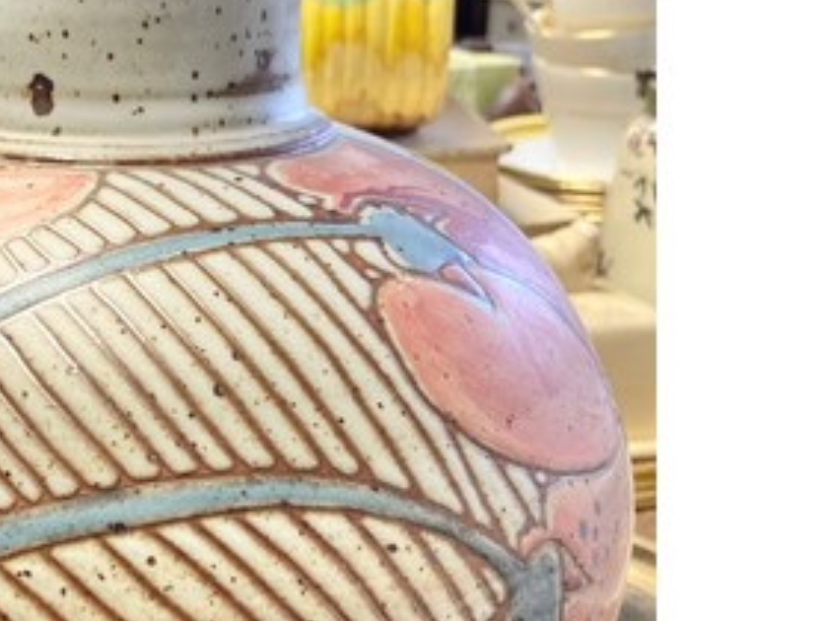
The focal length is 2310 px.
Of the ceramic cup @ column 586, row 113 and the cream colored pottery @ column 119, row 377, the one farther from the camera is the ceramic cup.
